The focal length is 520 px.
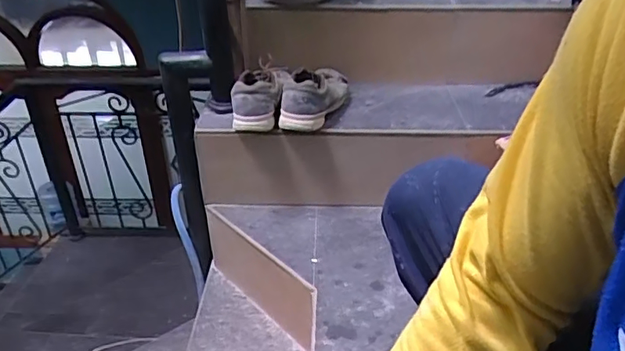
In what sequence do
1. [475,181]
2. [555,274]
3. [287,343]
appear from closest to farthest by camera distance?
[555,274] < [475,181] < [287,343]

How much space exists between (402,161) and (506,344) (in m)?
0.782

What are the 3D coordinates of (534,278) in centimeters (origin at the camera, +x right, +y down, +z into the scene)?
(15.1, 7.0, 35.5)

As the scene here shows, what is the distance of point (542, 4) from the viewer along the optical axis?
4.204 feet

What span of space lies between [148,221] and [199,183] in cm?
145.4

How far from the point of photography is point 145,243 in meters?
2.536

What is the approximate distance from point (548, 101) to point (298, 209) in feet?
3.051

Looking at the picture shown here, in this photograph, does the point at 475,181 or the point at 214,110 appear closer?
the point at 475,181

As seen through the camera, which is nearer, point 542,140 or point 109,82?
point 542,140

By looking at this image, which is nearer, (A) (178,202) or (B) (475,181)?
(B) (475,181)

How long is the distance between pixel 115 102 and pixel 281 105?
54.20 inches

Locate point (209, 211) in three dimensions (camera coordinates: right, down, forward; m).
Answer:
(-0.243, 0.086, 1.234)

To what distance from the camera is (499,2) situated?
1.294 metres

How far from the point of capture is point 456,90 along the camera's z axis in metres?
1.317

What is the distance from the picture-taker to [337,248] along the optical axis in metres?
1.101

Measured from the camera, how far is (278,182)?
1164mm

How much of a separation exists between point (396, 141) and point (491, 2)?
18.40 inches

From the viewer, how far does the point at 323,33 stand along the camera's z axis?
4.119 feet

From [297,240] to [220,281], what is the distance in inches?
11.47

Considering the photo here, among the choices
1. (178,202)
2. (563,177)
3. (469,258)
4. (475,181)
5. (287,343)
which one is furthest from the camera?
(178,202)

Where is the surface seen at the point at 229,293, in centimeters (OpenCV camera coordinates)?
(-20.0, 28.6, 126.9)

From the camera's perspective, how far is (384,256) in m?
1.081

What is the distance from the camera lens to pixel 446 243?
52.6 cm
